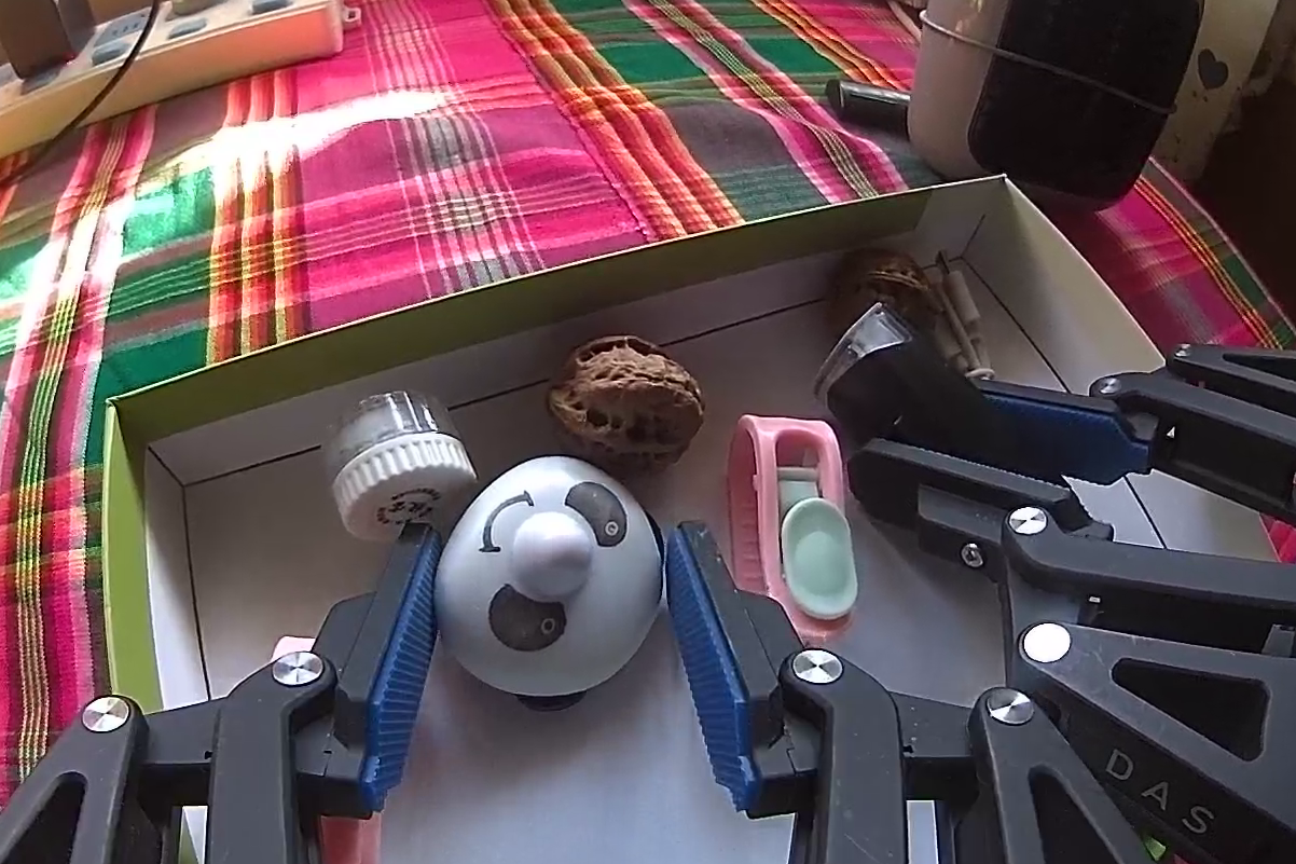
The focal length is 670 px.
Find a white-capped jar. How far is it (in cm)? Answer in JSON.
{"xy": [397, 464], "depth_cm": 11.2}
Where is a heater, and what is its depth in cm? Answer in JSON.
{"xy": [1060, 26], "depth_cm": 14.7}
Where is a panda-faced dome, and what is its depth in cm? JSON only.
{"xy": [548, 588], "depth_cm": 10.3}
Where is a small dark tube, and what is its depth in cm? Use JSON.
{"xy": [871, 99], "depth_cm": 23.3}
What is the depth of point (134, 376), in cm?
15.4
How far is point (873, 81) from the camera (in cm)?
26.3
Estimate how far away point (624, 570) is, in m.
0.111
